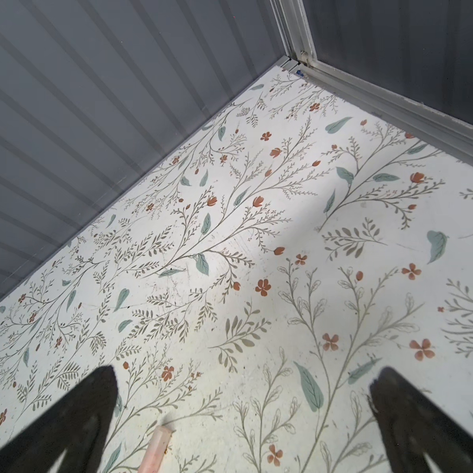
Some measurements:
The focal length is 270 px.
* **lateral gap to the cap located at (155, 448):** Left 7.5 centimetres
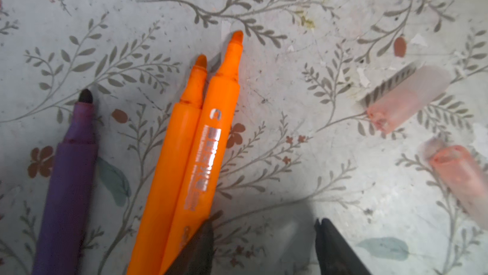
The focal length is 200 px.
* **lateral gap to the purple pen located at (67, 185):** Left 9.4 centimetres
